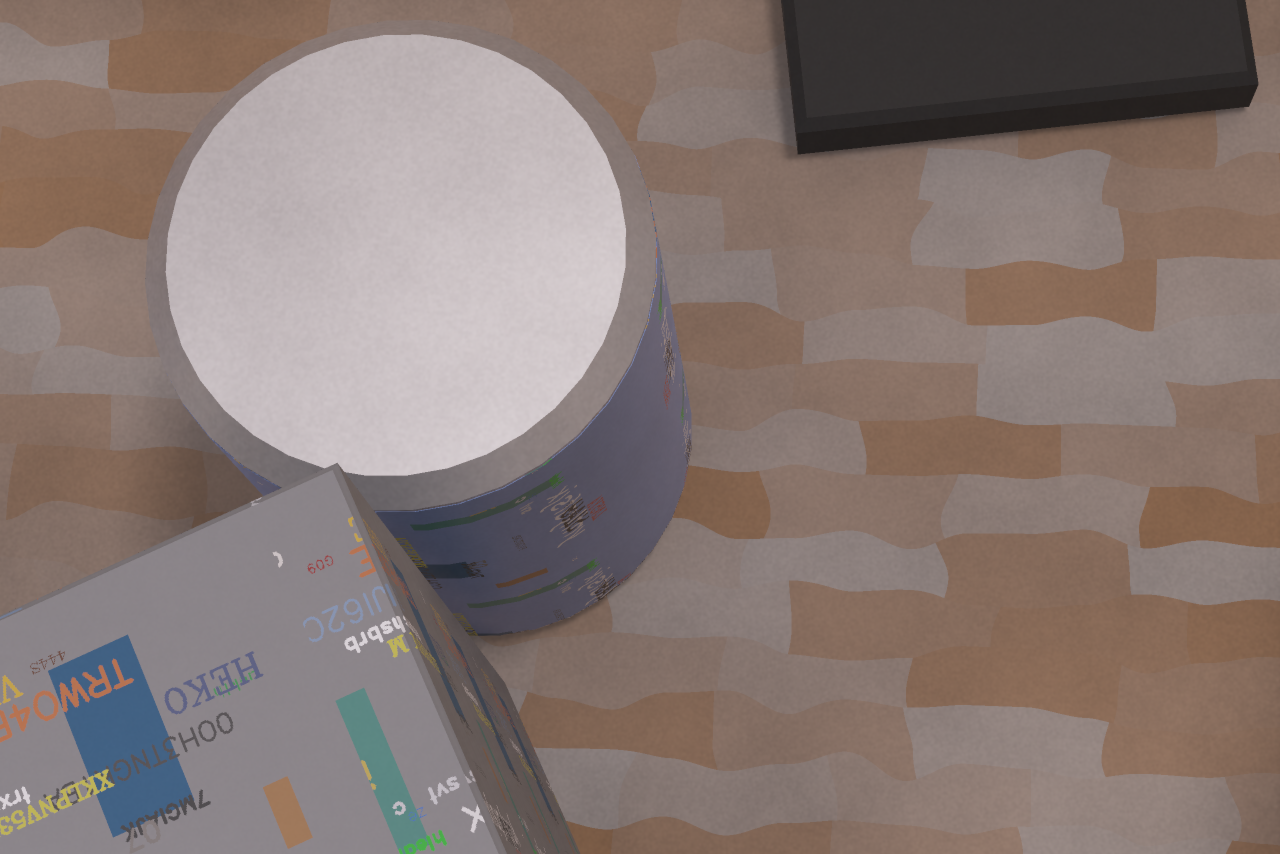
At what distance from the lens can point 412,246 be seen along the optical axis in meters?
0.372

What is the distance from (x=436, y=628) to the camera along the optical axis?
348 mm

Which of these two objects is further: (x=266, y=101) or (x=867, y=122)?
(x=867, y=122)

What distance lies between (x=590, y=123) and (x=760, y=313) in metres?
0.112

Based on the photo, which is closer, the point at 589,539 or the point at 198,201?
the point at 198,201

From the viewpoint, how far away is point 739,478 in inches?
18.64

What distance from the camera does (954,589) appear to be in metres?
0.466

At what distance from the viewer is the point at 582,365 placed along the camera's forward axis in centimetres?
36.6

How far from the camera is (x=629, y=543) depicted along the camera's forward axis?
446 millimetres

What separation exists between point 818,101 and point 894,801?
126 mm

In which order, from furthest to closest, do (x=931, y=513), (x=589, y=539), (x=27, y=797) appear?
(x=931, y=513), (x=589, y=539), (x=27, y=797)

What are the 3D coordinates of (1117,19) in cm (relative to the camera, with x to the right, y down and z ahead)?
(8.6, -7.4, 47.5)

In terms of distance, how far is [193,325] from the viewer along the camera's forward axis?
14.62 inches

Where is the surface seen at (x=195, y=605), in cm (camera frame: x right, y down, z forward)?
(-5.1, 2.1, 30.2)

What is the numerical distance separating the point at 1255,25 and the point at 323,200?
0.201 metres

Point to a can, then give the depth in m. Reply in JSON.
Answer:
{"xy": [433, 309], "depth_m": 0.370}

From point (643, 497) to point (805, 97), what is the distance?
0.088m

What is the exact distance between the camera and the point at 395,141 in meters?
0.376
